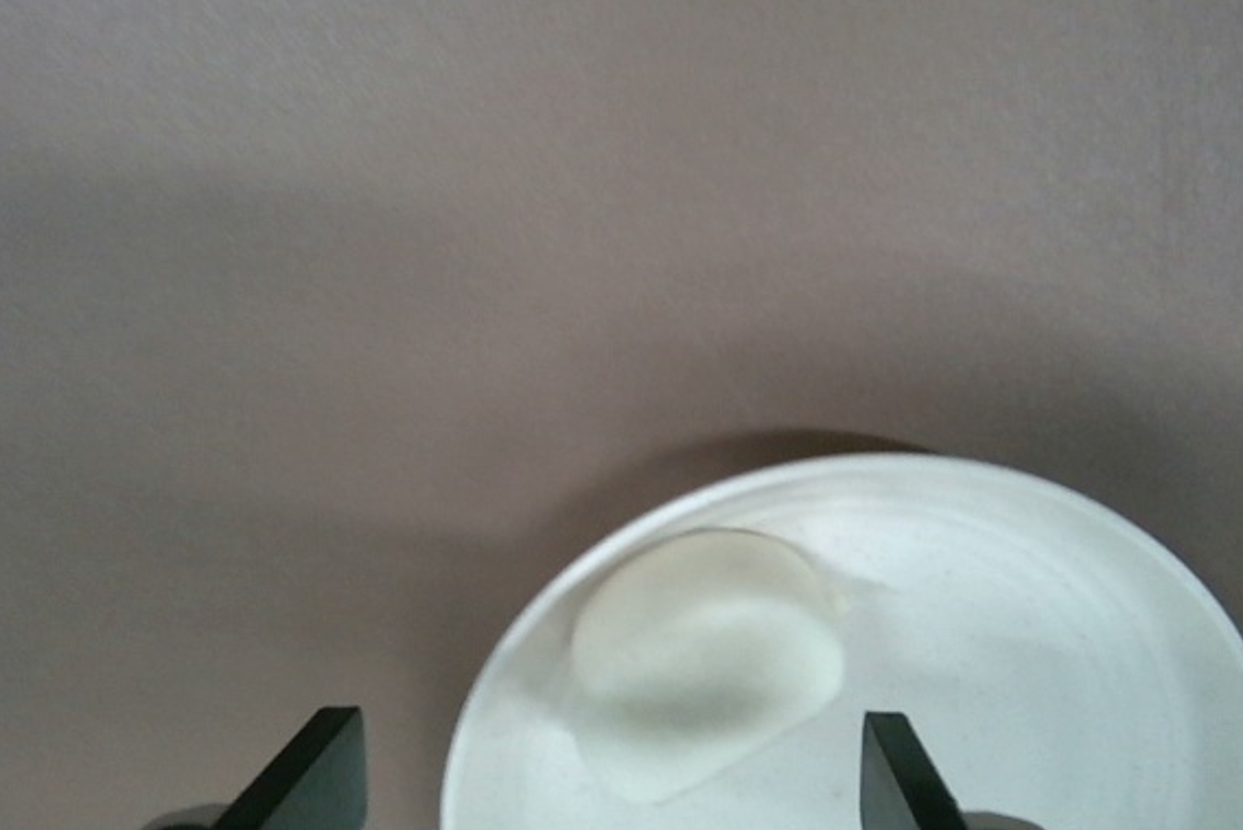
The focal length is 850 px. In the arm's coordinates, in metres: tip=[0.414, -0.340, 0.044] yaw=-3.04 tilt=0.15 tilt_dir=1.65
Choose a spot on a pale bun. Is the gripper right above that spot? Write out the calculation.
Pale bun: pixel (707, 662)
Going straight down, the gripper lands at: (621, 671)
Offset right in the image ≈ 0.020 m
Offset up in the image ≈ 0.003 m
Image right, in the arm's axes = (cos(yaw), sin(yaw)) = (cos(-3.04), sin(-3.04)) = (-0.995, -0.101)
Image up, in the arm's axes = (-sin(yaw), cos(yaw)) = (0.101, -0.995)
Move = offset right × image right + offset up × image up = 0.020 × (-0.995, -0.101) + 0.003 × (0.101, -0.995) = (-0.020, -0.005) m
Target = tip + move = (0.414, -0.340) + (-0.020, -0.005) = (0.394, -0.345) m
Distance to move = √((-0.020)² + (-0.005)²) = 0.021 m
Lined up (within 0.02 m)? 0.021 ≥ 0.02, so no
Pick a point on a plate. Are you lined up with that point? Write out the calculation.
Plate: pixel (1053, 629)
Going straight down, the gripper lands at: (621, 671)
Offset right in the image ≈ 0.106 m
Offset up in the image ≈ 0.003 m
Image right, in the arm's axes = (cos(yaw), sin(yaw)) = (cos(-3.04), sin(-3.04)) = (-0.995, -0.101)
Image up, in the arm's axes = (-sin(yaw), cos(yaw)) = (0.101, -0.995)
Move = offset right × image right + offset up × image up = 0.106 × (-0.995, -0.101) + 0.003 × (0.101, -0.995) = (-0.105, -0.014) m
Target = tip + move = (0.414, -0.340) + (-0.105, -0.014) = (0.309, -0.354) m
Distance to move = √((-0.105)² + (-0.014)²) = 0.106 m
Lined up (within 0.02 m)? 0.106 ≥ 0.02, so no
